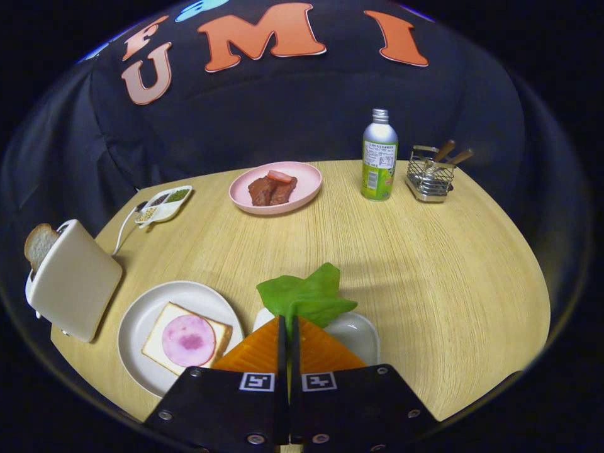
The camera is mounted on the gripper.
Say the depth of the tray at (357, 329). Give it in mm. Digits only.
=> 189
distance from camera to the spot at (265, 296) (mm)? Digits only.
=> 164
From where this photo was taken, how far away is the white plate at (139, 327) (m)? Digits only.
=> 0.194
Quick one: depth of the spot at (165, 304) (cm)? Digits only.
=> 23.2
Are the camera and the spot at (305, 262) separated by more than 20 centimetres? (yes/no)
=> Yes.
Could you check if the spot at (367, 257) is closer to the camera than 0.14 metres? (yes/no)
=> No.
